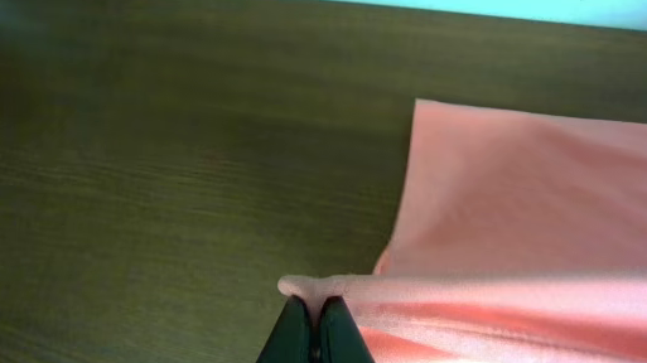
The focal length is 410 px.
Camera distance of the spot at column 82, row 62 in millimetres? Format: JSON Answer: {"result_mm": 432}
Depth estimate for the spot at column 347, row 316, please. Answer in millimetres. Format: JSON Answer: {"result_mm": 81}
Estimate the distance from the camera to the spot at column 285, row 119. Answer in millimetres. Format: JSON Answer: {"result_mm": 405}
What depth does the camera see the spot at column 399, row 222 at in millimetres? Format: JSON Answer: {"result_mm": 369}
